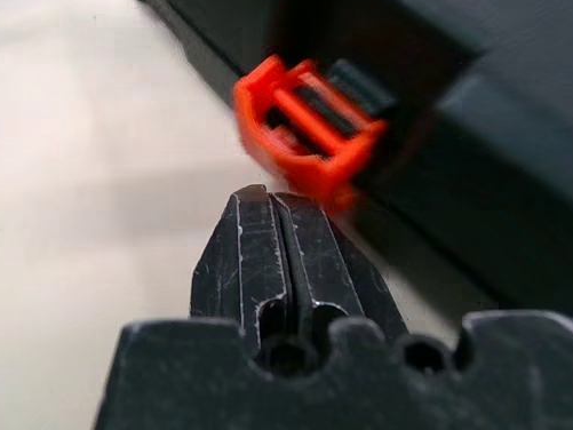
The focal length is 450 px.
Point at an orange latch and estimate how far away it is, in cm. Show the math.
Location: (302, 129)
Edges: (271, 171), (337, 90)
Apparent size = sqrt((337 - 271)^2 + (171 - 90)^2) = 104 px
Real size ≈ 2.2 cm
Depth = focal length * real size / apparent size = 450 * 2.2 / 104 = 9.5 cm
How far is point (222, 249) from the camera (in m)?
0.078
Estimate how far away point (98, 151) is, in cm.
13.6
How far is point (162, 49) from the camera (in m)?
0.159
